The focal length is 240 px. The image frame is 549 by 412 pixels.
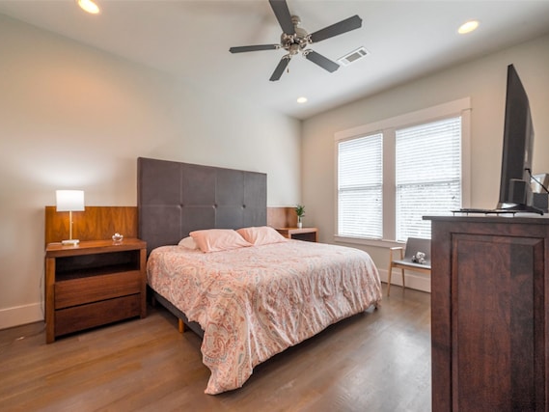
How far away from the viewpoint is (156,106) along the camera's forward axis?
3036 mm

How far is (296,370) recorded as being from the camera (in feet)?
5.53

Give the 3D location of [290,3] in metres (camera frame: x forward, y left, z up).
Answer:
(2.06, -0.14, 1.75)

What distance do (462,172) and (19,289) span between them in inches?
196

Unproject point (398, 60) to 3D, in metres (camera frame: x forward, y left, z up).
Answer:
(2.91, -1.47, 1.75)

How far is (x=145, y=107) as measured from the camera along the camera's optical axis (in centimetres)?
294

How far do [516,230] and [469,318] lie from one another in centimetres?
36

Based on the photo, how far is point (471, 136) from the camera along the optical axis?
9.72 feet

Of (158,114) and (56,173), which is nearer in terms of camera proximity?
(56,173)

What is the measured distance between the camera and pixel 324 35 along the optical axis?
2.05 m

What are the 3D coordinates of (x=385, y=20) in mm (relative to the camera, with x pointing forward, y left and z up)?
(2284, -1041, 1750)

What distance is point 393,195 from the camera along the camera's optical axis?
11.8 ft

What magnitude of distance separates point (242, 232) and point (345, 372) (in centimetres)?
202

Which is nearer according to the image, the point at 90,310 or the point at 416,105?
the point at 90,310

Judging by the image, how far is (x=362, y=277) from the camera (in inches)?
99.0

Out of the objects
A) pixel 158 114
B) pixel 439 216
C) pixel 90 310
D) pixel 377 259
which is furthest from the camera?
pixel 377 259

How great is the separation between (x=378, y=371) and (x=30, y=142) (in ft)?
12.0

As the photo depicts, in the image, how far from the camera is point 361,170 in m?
4.00

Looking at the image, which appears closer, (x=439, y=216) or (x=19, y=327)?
(x=439, y=216)

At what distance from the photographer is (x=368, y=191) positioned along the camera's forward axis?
392cm

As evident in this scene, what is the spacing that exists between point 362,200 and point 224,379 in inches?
130

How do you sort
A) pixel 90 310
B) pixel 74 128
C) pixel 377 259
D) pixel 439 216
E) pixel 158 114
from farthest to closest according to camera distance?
pixel 377 259
pixel 158 114
pixel 74 128
pixel 90 310
pixel 439 216

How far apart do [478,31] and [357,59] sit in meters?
1.13
